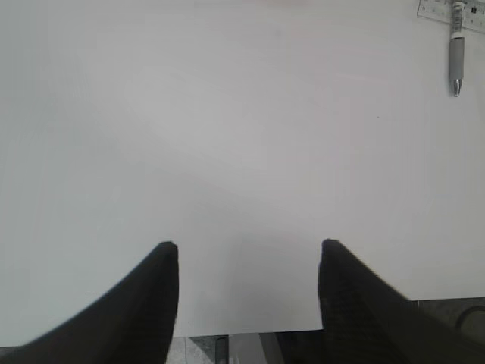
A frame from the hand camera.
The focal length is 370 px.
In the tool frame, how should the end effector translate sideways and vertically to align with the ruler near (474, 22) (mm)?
219 to the right, 75 up
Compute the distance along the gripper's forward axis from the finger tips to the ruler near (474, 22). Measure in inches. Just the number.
11.4
